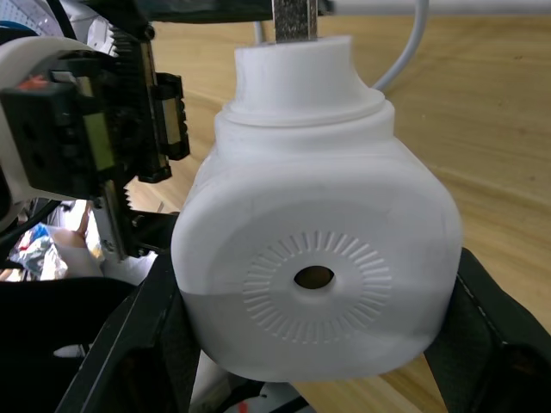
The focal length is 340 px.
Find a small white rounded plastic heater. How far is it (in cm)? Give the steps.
Location: (316, 238)
Edges: (176, 224), (450, 196)
Apparent size = sqrt((450 - 176)^2 + (224 - 196)^2) = 275 px
Real size: about 5.3 cm
Distance = focal length * real size / apparent size = 340 * 5.3 / 275 = 6.6 cm
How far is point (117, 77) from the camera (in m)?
0.116
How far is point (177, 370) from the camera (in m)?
0.066
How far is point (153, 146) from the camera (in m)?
0.133
